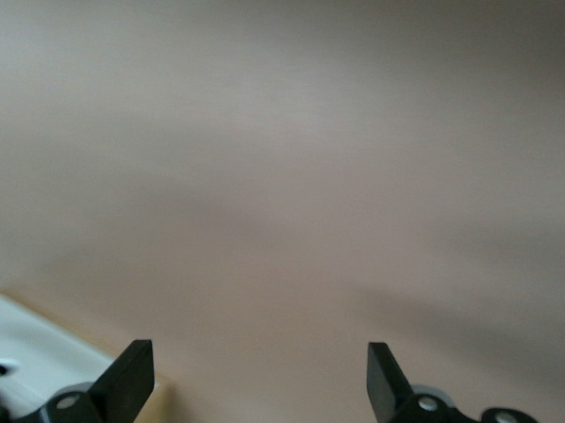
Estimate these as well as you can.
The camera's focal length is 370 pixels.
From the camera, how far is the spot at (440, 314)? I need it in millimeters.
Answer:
~342 mm
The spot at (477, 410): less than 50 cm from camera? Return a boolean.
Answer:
True
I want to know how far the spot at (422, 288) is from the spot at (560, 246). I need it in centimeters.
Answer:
~11.9 cm
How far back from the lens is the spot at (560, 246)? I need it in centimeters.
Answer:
~30.1 cm
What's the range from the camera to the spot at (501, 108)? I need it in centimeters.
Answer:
~30.5 cm
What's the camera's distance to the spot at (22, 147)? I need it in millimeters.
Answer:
~519 mm
